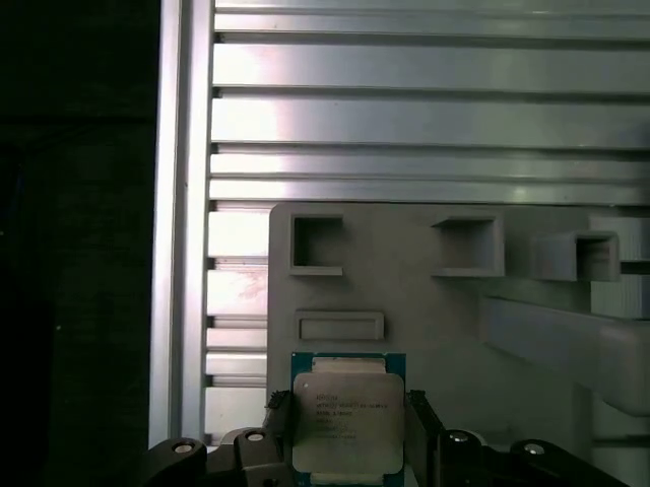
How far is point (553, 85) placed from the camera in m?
0.281

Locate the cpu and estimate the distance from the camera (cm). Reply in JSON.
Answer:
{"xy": [347, 424], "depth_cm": 15.2}

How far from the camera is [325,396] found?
153 millimetres

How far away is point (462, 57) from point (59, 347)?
48.78 inches

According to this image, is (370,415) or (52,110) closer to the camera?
(370,415)

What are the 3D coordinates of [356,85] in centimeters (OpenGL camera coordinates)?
(2.3, 11.4, -28.0)

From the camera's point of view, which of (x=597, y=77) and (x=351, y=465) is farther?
(x=597, y=77)

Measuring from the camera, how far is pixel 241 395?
271 mm

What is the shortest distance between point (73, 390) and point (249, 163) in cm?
113.2

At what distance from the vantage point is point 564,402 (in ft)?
0.879

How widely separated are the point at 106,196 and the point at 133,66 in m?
0.375

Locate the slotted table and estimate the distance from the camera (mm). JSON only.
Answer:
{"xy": [406, 101], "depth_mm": 281}

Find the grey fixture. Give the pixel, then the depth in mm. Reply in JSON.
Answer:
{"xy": [427, 294], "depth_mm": 268}

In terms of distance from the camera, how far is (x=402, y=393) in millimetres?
153

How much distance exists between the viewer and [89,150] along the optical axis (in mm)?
1123

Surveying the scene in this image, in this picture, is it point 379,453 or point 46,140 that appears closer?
point 379,453

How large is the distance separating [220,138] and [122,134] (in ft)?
3.308

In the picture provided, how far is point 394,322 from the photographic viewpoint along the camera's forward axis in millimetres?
268

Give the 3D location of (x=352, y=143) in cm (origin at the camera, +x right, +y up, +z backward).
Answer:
(2.0, 7.3, -27.9)

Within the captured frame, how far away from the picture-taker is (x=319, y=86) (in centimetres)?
28.1
